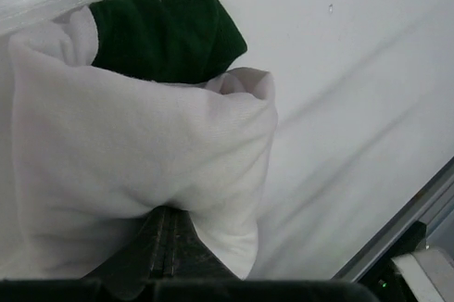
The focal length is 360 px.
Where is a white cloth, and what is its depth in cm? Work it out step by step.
Pixel: (111, 145)
Endpoints: (13, 142), (272, 141)
Apparent size = √((272 − 13)² + (142 − 141)²) = 259 px
Actual size ≈ 8.7 cm
Distance from the camera = focal length × actual size ÷ apparent size = 360 × 8.7 ÷ 259 = 12.1 cm
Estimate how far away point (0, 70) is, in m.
0.119
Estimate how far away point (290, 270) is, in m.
0.286
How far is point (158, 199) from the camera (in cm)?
12.3
